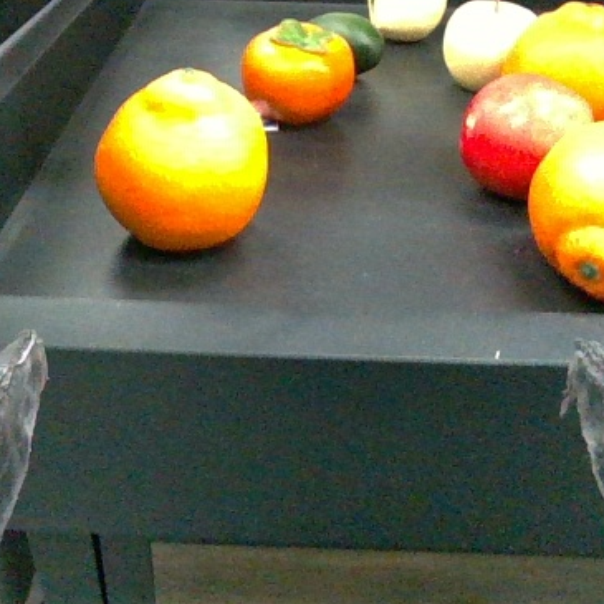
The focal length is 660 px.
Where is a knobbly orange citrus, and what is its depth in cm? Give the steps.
Position in the image: (179, 159)
Opposite edges: (123, 226), (247, 102)
Apparent span = √((247 - 123)² + (226 - 102)²) = 175 px
Real span ≈ 9.0 cm
Distance from the camera = focal length × real span / apparent span = 660 × 9.0 / 175 = 33.9 cm
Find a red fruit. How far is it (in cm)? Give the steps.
Position in the image: (522, 113)
Opposite edges: (474, 177), (556, 81)
Apparent span = √((556 - 474)² + (177 - 81)²) = 126 px
Real span ≈ 7.3 cm
Distance from the camera = focal length × real span / apparent span = 660 × 7.3 / 126 = 38.2 cm
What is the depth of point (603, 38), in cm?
47.3
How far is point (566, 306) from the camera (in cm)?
30.3
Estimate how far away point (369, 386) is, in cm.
19.6
